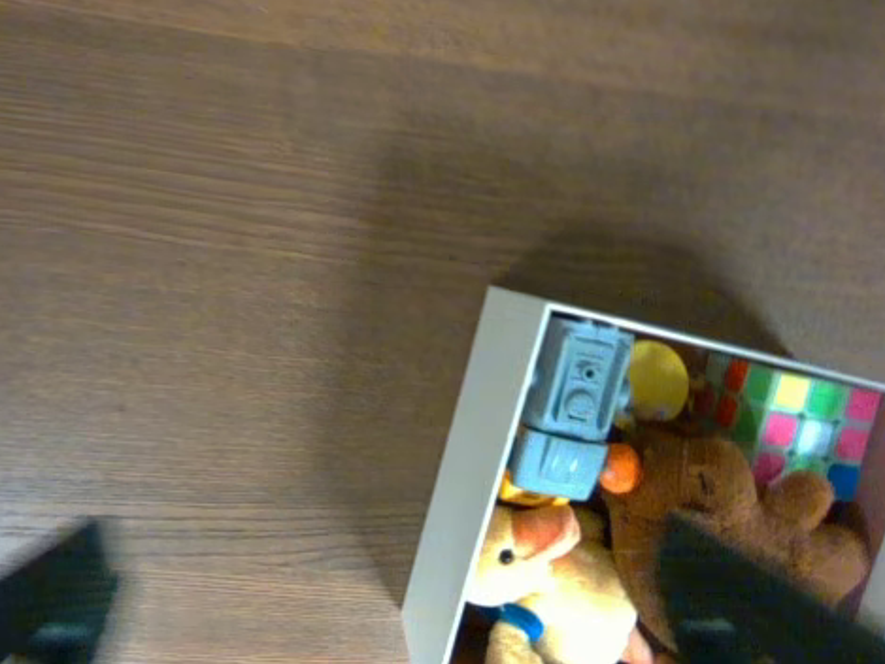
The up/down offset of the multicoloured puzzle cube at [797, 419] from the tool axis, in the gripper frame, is 93 mm down.
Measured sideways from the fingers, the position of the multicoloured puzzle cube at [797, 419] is 194 mm to the right.
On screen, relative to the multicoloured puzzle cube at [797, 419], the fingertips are lower.
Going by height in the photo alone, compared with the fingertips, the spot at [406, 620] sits lower.
